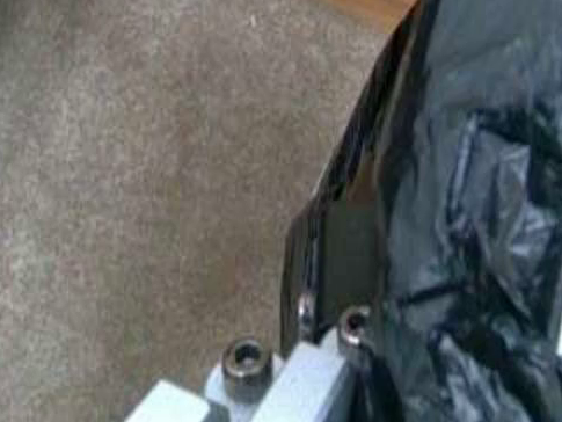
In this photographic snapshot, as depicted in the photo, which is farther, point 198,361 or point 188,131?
point 188,131

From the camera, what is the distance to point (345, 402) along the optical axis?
3.41 inches

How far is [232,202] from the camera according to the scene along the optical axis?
526 mm

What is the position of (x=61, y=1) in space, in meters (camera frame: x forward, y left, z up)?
(0.541, 0.199, 0.145)

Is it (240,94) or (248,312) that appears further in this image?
(240,94)

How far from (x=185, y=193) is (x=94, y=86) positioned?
0.11 meters

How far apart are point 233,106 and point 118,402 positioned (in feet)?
0.73

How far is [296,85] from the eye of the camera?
1.872 ft

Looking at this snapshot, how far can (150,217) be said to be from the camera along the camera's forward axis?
508mm

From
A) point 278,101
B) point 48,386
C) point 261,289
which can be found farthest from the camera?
point 278,101

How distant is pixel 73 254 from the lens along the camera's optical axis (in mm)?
488

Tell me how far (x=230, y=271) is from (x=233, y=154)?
85 millimetres

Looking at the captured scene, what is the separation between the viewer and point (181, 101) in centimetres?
54.1

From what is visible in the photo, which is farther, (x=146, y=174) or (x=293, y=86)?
(x=293, y=86)

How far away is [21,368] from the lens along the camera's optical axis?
1.506 ft

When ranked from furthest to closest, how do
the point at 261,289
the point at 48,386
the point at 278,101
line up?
the point at 278,101 → the point at 261,289 → the point at 48,386

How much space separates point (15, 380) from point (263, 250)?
20.8cm

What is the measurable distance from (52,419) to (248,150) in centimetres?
23.3

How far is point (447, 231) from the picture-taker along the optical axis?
74mm

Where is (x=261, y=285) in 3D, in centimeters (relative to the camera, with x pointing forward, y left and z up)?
(51.2, 1.6, -5.0)

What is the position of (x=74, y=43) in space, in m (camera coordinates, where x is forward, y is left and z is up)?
(0.533, 0.185, 0.114)

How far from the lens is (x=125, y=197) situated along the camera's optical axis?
1.667ft

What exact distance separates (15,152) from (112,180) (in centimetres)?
7.9
